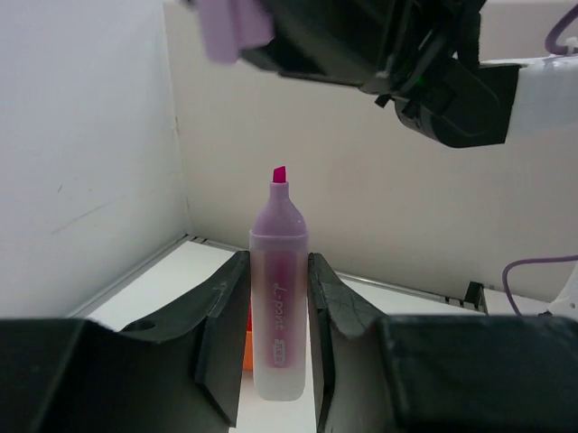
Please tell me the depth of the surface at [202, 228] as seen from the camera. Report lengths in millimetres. Approximately 980 mm
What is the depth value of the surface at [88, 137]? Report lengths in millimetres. Approximately 647 mm
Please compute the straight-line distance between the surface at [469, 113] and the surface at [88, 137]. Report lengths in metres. Approximately 0.65 m
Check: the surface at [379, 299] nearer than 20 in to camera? No
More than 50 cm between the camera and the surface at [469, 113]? No
